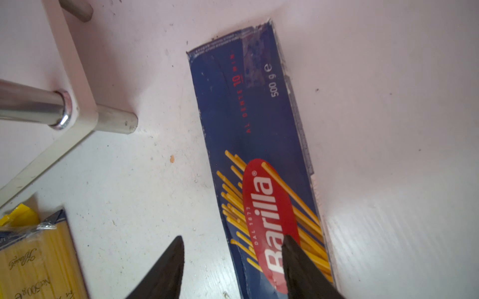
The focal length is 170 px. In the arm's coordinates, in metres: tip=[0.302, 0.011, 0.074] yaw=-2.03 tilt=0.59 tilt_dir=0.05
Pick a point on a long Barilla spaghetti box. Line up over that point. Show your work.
Long Barilla spaghetti box: pixel (262, 168)
Going straight down, the gripper lands at: (240, 224)
Offset right in the image: about 0.016 m
Offset up in the image: about 0.038 m
Image right, in the arm's axes = (cos(yaw), sin(yaw)) = (cos(-2.03), sin(-2.03)) = (-0.443, -0.896)
Image up, in the arm's axes = (-sin(yaw), cos(yaw)) = (0.896, -0.443)
Move = offset right * image right + offset up * image up = 0.016 * (-0.443, -0.896) + 0.038 * (0.896, -0.443) = (0.027, -0.031) m
Target = tip + move = (0.302, 0.011) + (0.027, -0.031) = (0.329, -0.020) m
Length of the move = sqrt(0.027^2 + (-0.031)^2) = 0.041 m
Lined up already (within 0.02 m)? 0.041 >= 0.02, so no
